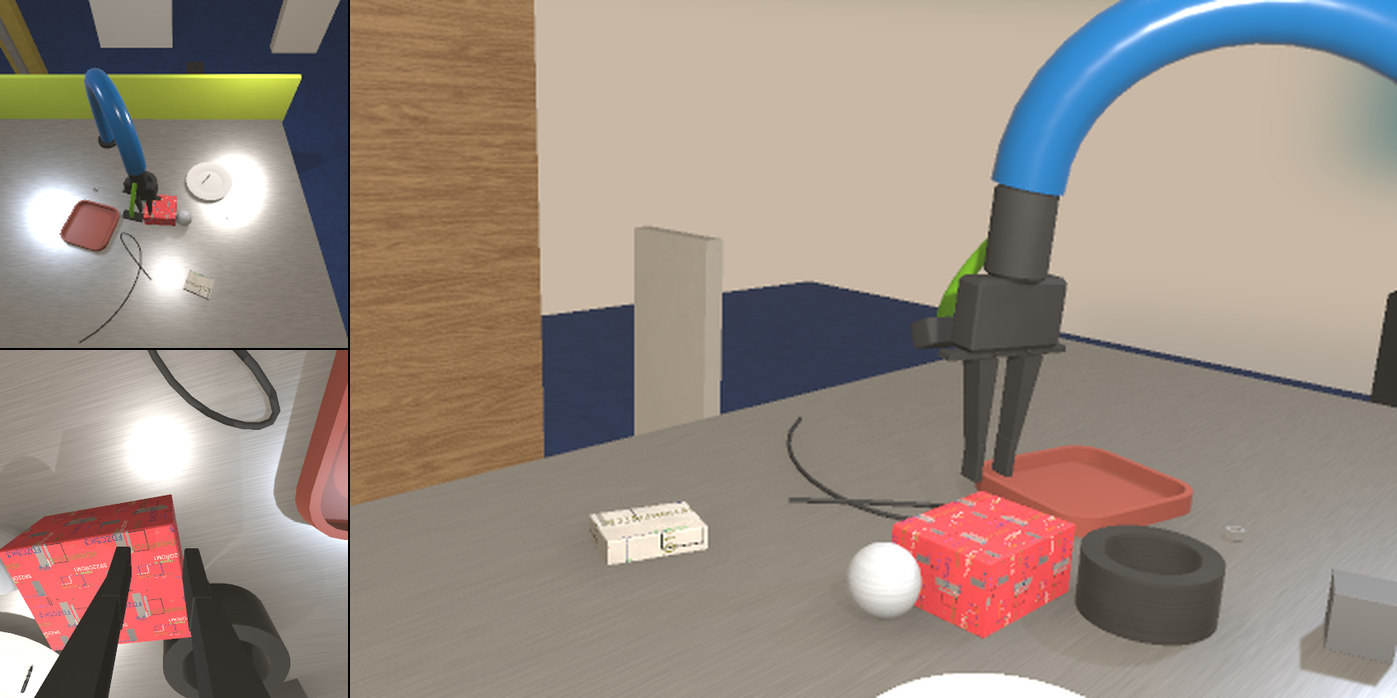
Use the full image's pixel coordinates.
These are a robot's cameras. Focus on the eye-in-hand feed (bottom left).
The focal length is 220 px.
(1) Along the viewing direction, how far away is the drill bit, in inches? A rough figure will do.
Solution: 11 in
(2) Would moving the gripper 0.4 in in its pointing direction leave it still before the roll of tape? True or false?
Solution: true
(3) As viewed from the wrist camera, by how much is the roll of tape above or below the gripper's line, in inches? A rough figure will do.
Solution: down by 3 in
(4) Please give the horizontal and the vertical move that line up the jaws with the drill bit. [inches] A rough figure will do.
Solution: left by 7 in, down by 9 in
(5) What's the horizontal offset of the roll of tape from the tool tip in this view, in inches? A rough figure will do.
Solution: right by 3 in
